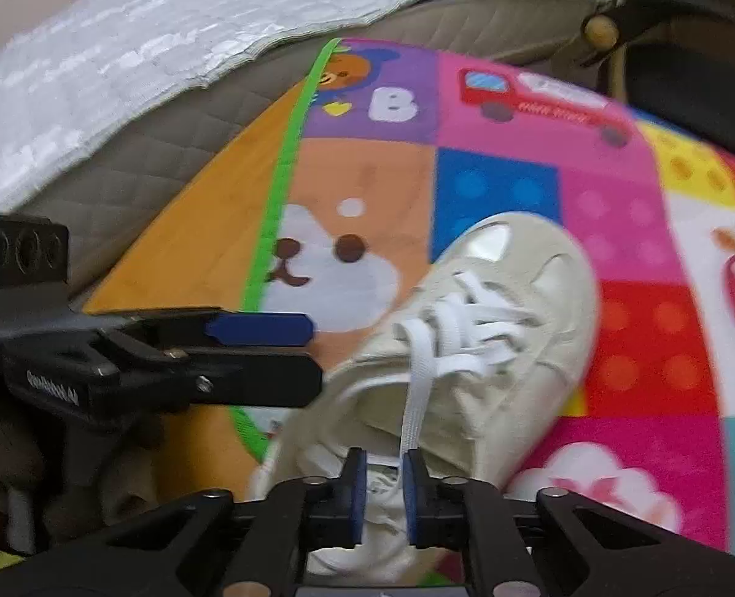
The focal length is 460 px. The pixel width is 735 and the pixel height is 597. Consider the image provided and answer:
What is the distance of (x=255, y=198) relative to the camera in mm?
348

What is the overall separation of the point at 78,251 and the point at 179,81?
26.6 centimetres

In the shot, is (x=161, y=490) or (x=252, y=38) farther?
(x=252, y=38)

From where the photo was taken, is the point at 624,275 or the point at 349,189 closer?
the point at 624,275

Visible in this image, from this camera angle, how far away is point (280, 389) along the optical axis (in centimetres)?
14.7

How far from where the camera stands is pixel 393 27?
638mm

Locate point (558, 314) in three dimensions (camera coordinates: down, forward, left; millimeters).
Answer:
(6, 206, -91)

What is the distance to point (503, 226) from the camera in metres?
0.237

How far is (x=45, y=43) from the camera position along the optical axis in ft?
2.939

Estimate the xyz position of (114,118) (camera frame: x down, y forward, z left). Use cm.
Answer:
(-24.2, 49.8, 32.5)

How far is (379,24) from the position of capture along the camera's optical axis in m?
0.618

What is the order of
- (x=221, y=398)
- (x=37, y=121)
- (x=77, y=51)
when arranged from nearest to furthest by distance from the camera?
1. (x=221, y=398)
2. (x=37, y=121)
3. (x=77, y=51)

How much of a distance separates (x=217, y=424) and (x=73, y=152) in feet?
1.476

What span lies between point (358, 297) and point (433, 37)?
0.627 meters

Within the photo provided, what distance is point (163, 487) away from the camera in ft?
0.724

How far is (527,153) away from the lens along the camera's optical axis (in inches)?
13.19

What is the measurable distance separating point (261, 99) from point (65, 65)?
1.712 ft

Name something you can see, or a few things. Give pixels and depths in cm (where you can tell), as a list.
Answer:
- crossed lace [463, 328]
- mat [653, 279]: 27.6 cm
- bed [101, 58]: 66.0 cm
